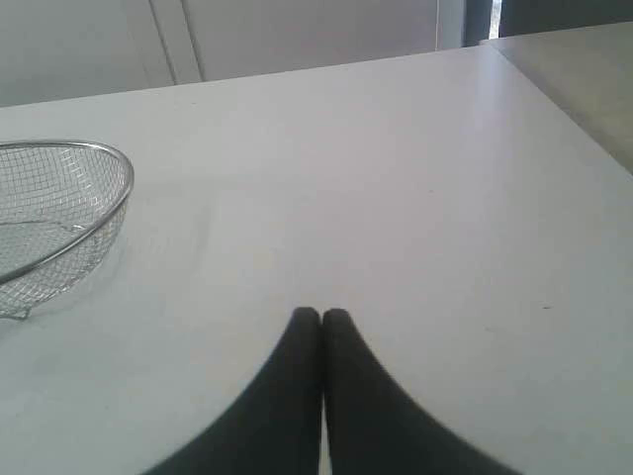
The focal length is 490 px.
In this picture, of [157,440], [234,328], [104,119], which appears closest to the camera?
[157,440]

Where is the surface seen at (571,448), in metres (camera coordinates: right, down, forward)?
(0.127, 0.116, 0.245)

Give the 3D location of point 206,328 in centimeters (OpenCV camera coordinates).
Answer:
(-7.5, 7.7, 33.5)

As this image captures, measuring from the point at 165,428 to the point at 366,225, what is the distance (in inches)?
8.40

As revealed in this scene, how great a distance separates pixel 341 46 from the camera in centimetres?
111.7

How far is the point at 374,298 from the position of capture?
0.340 m

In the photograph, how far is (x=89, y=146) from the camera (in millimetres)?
434

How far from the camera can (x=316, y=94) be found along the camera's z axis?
0.636m

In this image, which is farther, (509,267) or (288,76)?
(288,76)

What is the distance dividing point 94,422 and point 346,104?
0.440 meters

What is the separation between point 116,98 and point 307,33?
0.528 metres

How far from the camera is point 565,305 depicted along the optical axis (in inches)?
12.54

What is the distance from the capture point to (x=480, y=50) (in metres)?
0.698

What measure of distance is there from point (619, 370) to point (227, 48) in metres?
1.008

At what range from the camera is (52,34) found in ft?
3.422

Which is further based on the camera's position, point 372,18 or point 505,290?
point 372,18

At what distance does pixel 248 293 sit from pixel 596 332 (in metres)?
0.228

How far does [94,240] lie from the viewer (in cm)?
33.3

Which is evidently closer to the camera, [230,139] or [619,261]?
[619,261]

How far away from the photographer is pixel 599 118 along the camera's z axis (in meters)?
0.519

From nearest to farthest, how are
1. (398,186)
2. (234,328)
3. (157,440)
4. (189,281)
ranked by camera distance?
(157,440), (234,328), (189,281), (398,186)

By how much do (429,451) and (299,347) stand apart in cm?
3.8

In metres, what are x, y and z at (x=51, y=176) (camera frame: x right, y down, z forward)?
(-0.245, -0.036, 0.457)
